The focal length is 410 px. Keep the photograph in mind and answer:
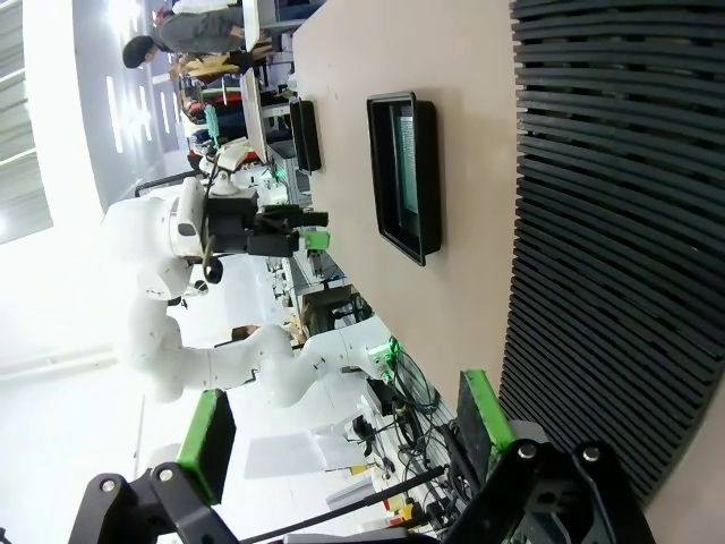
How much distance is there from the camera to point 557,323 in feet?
0.884

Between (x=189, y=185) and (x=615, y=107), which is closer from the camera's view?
(x=615, y=107)

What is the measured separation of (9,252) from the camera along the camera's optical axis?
126.38 inches

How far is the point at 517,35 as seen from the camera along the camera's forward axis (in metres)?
0.227

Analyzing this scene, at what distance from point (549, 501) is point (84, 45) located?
4.935 m

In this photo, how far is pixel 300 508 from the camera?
2758 mm

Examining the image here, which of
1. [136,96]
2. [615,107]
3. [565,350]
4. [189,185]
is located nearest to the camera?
[615,107]

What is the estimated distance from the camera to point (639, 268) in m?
0.191

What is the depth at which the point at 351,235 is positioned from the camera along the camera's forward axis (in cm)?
83.1

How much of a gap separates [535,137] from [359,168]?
459 mm

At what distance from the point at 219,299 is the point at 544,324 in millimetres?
2843

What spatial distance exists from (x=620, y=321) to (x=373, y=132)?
390 mm

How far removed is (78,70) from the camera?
9.797 ft

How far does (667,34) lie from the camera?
0.126 m

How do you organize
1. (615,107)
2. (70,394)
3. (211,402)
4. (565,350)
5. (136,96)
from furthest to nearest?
(136,96), (70,394), (565,350), (615,107), (211,402)

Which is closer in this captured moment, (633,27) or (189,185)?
(633,27)

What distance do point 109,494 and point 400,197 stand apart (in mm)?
500

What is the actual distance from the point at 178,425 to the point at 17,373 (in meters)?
2.583

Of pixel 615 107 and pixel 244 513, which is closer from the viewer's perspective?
pixel 615 107

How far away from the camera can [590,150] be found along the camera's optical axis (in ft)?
0.669

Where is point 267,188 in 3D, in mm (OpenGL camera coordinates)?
(-708, 685, -2910)

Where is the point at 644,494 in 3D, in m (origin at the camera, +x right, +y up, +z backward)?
(0.186, -0.141, -0.200)

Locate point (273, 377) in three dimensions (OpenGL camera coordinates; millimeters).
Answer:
(-238, -253, -1042)
